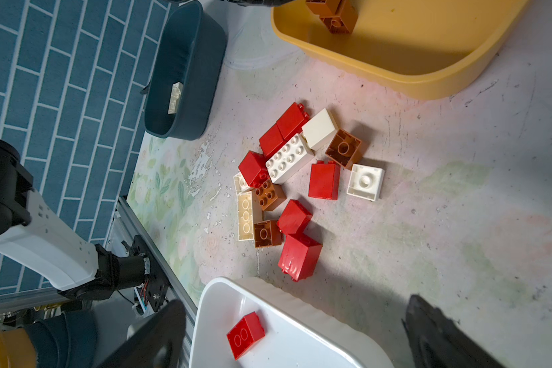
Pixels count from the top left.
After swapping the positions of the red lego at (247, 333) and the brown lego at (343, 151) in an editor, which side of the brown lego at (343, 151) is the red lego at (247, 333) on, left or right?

right

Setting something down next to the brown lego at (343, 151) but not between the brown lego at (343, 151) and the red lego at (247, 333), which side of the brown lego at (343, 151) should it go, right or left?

right

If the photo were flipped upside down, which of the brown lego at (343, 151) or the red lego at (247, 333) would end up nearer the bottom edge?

the brown lego

